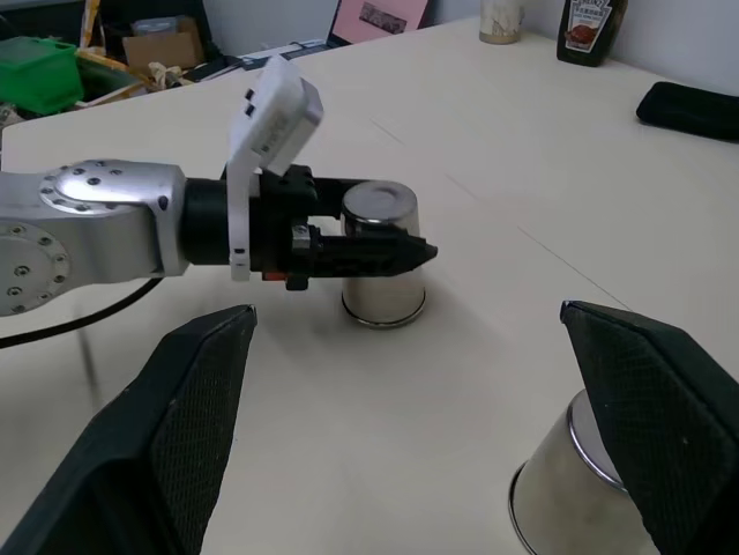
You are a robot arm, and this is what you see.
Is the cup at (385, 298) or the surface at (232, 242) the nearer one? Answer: The surface at (232, 242) is nearer.
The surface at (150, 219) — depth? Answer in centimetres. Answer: Somewhere near 22.8 centimetres.
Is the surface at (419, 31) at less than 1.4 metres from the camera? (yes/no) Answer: Yes.
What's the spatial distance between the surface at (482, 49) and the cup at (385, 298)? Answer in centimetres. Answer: They're about 58.1 centimetres apart.
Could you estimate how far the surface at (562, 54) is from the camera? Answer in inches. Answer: About 25.6 inches from the camera.
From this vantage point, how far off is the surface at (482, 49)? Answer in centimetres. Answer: Depth: 71.5 centimetres.
